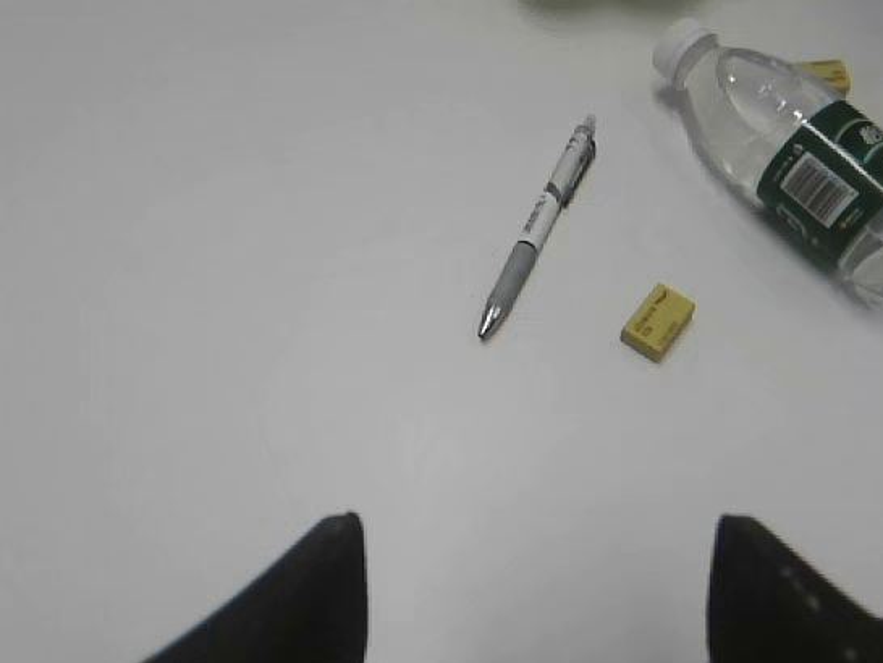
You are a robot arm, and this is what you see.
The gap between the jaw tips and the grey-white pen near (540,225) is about 0.293 meters.
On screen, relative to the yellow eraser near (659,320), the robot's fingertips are lower.
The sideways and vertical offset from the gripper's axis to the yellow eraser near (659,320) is 0.062 meters right and 0.044 meters down.
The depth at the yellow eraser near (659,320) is 0.370 meters.
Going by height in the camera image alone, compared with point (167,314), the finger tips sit lower.
